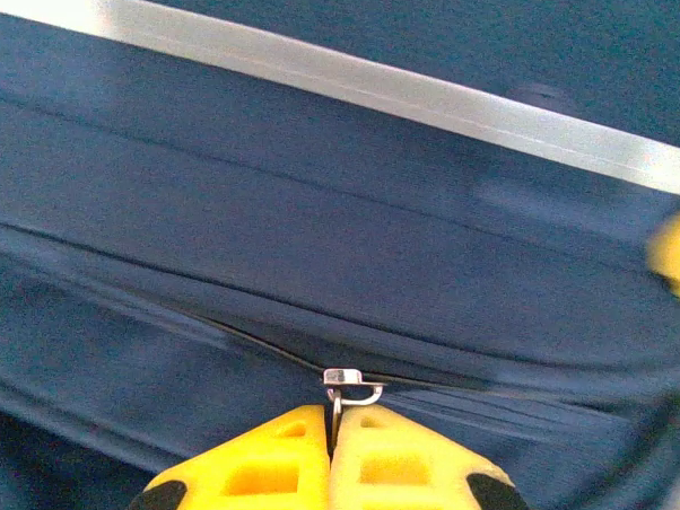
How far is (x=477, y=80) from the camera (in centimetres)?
9.6

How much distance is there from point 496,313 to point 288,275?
49mm

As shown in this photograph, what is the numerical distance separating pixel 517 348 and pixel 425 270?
1.12 inches

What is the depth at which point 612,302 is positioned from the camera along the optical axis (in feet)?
0.344

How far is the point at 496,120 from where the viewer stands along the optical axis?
0.098 m

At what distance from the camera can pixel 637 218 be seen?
0.103 m

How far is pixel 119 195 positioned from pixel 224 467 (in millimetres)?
69

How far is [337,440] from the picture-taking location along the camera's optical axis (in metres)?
0.073

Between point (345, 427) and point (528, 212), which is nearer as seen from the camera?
point (345, 427)

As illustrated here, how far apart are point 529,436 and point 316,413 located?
6.0 centimetres

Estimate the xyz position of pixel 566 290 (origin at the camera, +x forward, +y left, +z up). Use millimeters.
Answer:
(105, -53, -8)

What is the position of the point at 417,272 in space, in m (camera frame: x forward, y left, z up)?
(0.104, -0.018, -0.004)

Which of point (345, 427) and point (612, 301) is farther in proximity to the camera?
point (612, 301)

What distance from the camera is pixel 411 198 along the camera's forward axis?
0.102 m

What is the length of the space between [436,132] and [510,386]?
0.202 feet

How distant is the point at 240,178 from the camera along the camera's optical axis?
102 mm

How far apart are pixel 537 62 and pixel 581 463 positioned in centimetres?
9.7

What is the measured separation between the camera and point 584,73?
0.314 ft

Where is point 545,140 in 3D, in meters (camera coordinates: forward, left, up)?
(0.099, -0.045, 0.025)

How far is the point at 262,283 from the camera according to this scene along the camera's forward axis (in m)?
0.105
